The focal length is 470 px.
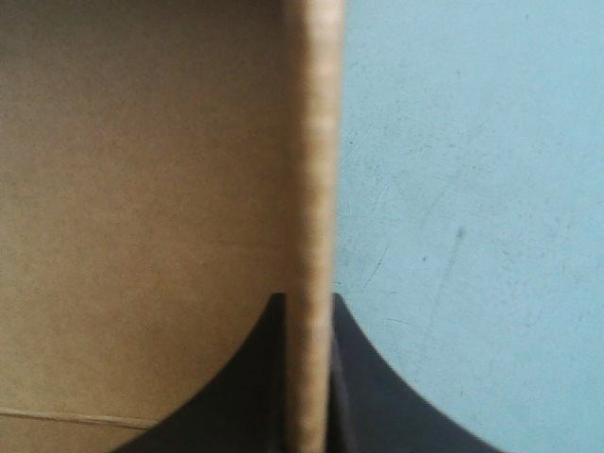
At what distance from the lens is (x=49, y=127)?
16.0 cm

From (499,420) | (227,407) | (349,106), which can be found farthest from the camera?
(349,106)

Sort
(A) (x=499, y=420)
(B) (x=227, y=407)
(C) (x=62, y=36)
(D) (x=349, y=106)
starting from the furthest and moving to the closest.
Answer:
(D) (x=349, y=106) → (A) (x=499, y=420) → (C) (x=62, y=36) → (B) (x=227, y=407)

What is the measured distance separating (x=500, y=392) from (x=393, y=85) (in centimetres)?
26.6

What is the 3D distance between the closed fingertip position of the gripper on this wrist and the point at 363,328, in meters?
0.262

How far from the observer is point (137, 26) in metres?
0.153

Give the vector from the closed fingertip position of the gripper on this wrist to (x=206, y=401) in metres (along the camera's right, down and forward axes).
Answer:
(-0.016, -0.001, -0.049)

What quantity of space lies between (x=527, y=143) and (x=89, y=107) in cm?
36.5

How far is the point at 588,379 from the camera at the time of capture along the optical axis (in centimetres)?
36.5

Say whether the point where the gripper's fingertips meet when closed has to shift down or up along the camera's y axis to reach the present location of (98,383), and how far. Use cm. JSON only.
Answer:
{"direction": "down", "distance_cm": 3.8}

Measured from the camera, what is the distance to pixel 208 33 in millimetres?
152

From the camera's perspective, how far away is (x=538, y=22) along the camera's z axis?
0.431 meters

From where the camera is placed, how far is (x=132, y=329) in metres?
0.179

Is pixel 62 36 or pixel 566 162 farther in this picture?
pixel 566 162

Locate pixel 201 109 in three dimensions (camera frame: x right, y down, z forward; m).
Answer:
(-0.033, -0.032, 0.157)

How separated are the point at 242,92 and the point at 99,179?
0.194 ft

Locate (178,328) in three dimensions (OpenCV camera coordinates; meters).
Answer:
(-0.046, 0.047, 0.178)

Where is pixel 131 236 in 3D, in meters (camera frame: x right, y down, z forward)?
(-0.061, 0.011, 0.169)

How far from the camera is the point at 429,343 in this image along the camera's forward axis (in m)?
0.370

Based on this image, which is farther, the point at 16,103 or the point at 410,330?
the point at 410,330

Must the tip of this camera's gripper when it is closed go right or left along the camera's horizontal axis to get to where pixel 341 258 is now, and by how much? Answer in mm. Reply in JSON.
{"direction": "right", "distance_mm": 32}

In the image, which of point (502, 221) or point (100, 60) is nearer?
point (100, 60)

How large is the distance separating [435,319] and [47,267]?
29.2 centimetres

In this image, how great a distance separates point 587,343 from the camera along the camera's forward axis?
37.1 cm

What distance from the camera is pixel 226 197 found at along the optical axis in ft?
0.537

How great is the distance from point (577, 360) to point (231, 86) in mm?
359

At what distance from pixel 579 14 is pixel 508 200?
0.195m
